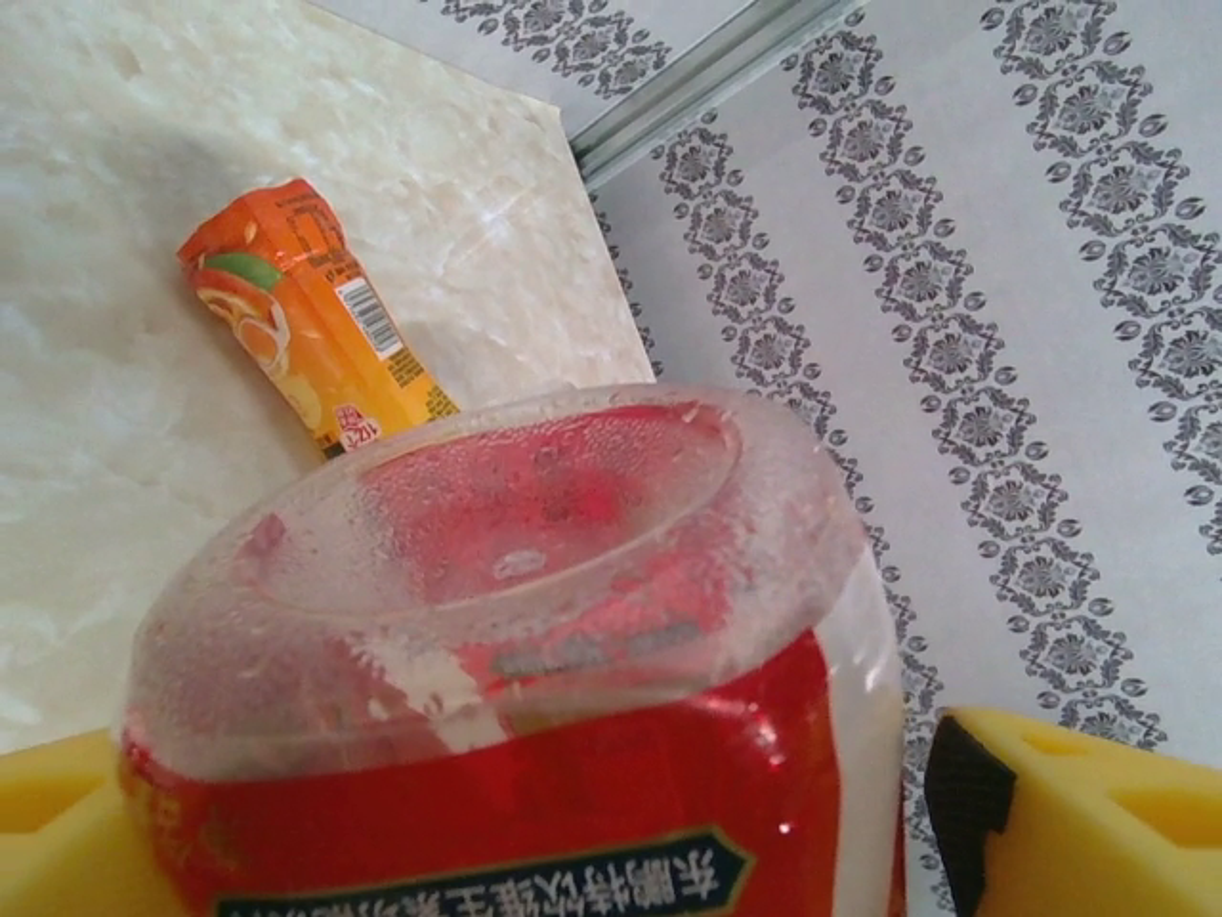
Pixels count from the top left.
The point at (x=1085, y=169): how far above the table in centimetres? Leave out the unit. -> 32.4
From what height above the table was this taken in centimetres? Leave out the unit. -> 28.4
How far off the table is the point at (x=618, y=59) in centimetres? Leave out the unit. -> 7.1
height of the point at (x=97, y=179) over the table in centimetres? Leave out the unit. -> 0.0
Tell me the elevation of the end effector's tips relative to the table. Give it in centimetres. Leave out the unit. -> 22.2
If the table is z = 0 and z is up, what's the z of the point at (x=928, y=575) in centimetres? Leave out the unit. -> 12.8
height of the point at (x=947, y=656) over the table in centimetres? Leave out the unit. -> 11.9
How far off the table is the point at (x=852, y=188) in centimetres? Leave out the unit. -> 18.2
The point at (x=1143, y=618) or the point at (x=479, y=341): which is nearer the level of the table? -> point at (x=479, y=341)
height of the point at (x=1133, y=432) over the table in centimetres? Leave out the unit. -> 29.1
